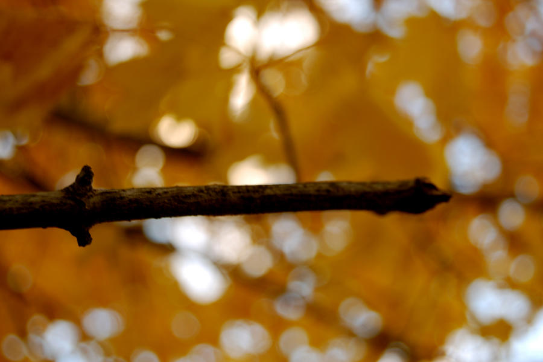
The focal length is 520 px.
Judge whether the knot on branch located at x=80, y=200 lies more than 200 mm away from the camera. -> No
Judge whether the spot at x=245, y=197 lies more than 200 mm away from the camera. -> No
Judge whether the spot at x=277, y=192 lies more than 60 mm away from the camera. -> Yes
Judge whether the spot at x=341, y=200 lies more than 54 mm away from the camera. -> Yes
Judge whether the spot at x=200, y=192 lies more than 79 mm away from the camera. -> Yes
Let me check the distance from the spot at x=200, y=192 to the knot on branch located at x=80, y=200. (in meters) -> 0.023
